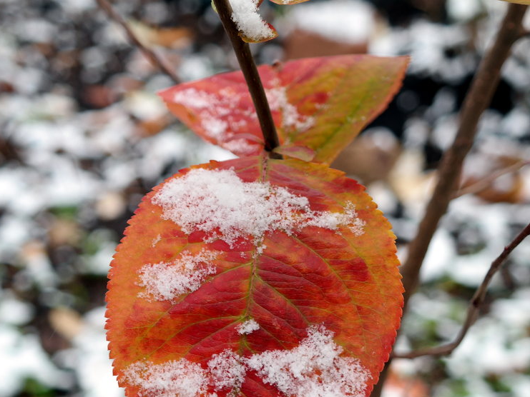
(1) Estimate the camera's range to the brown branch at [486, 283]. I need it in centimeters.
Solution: That's 17.0 centimeters.
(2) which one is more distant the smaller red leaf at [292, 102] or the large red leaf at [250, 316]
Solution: The smaller red leaf is farther.
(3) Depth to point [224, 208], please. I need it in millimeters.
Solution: Estimated at 133 millimeters.
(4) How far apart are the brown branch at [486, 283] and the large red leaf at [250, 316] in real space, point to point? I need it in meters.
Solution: ~0.069 meters
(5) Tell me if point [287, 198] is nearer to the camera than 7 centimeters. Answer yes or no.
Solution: No
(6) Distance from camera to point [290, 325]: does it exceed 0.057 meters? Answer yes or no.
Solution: Yes
